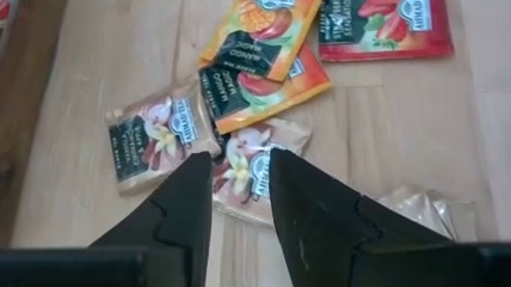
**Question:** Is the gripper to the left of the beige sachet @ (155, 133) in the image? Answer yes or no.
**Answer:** no

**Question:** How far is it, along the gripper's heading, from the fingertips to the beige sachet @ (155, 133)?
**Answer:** 142 mm

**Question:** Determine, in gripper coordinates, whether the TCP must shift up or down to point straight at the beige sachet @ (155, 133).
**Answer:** down

